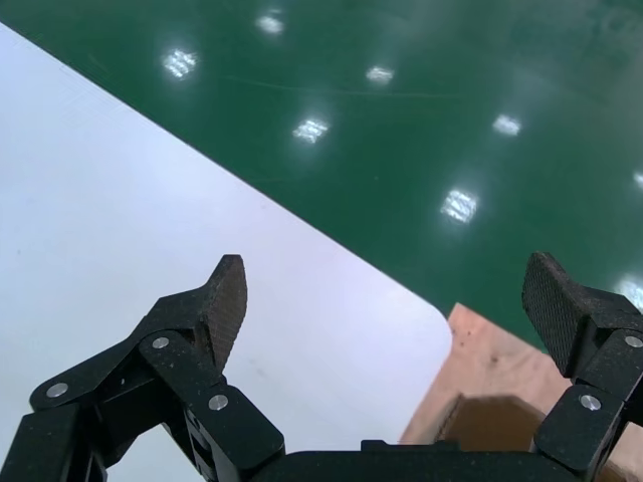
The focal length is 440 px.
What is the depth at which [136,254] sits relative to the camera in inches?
21.85

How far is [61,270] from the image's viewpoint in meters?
0.526

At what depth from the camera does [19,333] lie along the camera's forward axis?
0.480 meters

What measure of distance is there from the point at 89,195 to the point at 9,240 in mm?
103

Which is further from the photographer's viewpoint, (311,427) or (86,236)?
(86,236)

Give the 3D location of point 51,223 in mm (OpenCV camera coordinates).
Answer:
(-326, -21, 560)

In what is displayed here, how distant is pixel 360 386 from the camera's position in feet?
1.610

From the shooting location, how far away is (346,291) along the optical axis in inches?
22.25

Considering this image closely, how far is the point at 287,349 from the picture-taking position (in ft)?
1.669

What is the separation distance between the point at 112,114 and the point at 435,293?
1.787 ft

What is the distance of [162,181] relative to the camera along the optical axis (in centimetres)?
62.8

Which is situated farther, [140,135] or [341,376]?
[140,135]

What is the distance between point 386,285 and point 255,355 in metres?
0.192

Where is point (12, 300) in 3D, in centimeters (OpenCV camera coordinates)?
(-33.0, 6.5, 49.7)

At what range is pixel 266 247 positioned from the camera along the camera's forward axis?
1.935ft

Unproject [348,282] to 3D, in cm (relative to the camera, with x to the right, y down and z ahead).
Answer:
(3.6, 5.5, 57.4)

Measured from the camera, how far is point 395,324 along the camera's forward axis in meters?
0.543

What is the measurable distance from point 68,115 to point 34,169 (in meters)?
0.109

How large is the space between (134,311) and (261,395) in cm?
17.4
